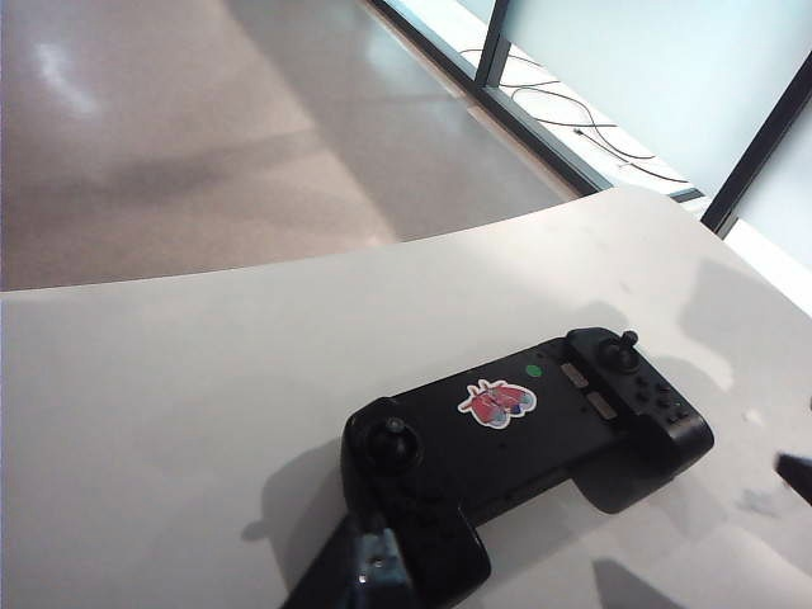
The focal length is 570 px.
the red sticker distance (gripper tips): 10.4 inches
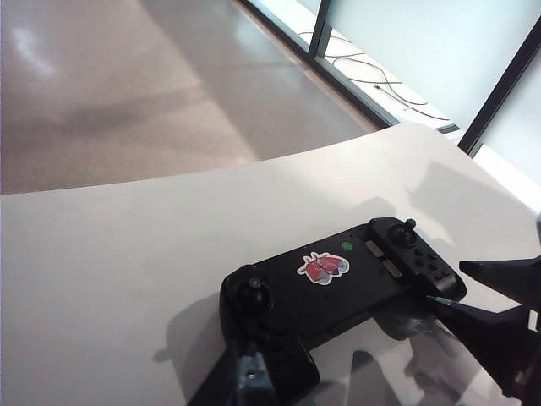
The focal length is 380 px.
the cartoon sticker distance (gripper tips): 10.4 inches
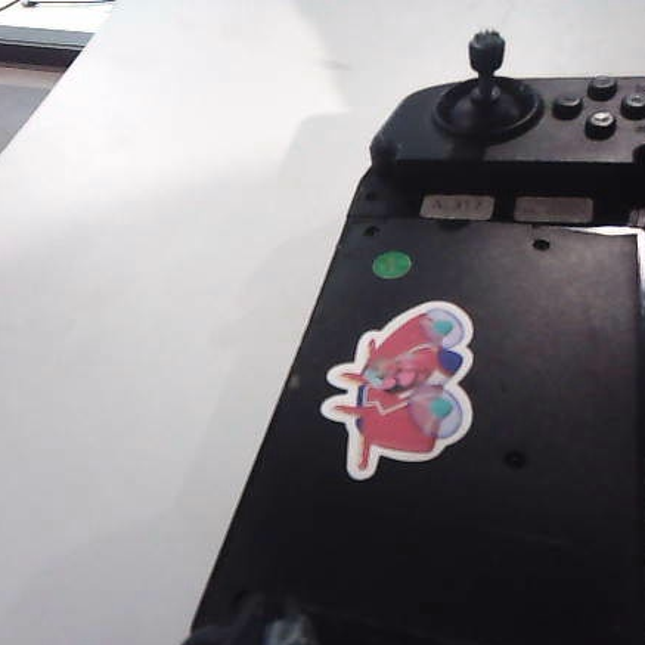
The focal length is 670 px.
the red sticker distance (gripper tips): 2.7 inches
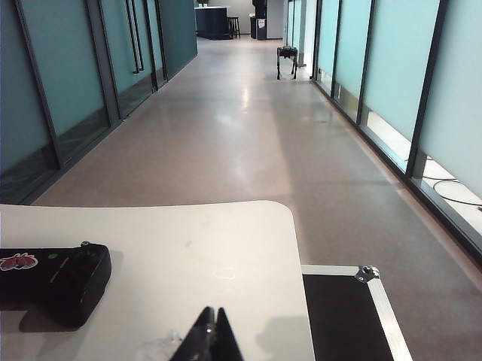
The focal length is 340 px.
the remote control @ column 56, row 280 distance (gripper tips): 15.0 inches
